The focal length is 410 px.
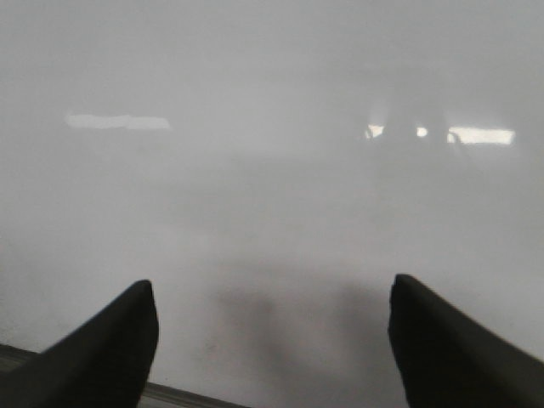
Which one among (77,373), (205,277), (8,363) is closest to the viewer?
(77,373)

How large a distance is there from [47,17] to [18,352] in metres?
0.202

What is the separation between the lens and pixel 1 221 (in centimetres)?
24.1

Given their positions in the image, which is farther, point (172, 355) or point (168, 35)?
point (172, 355)

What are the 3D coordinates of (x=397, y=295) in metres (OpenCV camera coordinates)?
(0.032, 0.027, 0.111)

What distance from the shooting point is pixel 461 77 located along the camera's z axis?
16.1 cm

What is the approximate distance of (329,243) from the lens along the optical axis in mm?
182

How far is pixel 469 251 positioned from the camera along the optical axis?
0.166m

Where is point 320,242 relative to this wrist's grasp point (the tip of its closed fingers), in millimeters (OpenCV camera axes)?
(19, -11, 65)

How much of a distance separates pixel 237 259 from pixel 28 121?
135 mm

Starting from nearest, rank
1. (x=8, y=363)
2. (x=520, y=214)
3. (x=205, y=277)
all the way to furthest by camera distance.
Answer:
(x=520, y=214) < (x=205, y=277) < (x=8, y=363)

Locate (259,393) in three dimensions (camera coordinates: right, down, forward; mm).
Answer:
(-8, 100, 212)

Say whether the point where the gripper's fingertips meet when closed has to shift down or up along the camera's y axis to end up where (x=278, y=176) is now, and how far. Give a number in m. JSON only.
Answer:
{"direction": "up", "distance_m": 0.040}

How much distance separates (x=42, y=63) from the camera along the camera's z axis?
21.8 centimetres

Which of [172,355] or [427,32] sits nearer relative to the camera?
[427,32]

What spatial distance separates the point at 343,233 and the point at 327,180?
24mm

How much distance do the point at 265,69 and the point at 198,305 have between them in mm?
120

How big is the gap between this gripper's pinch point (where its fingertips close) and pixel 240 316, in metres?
0.095

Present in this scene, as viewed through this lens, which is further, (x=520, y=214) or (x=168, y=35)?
(x=168, y=35)

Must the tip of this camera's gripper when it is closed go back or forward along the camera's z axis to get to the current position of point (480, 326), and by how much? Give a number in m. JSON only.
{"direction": "back", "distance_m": 0.032}

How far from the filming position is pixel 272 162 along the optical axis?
0.606ft

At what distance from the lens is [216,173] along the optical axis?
7.62 inches

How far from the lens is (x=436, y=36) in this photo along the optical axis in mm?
162

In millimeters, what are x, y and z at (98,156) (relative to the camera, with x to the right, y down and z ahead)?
(-90, -19, 212)

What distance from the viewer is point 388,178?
171 mm

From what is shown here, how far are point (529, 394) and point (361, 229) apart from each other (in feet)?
0.379

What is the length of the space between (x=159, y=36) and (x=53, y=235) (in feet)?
0.404
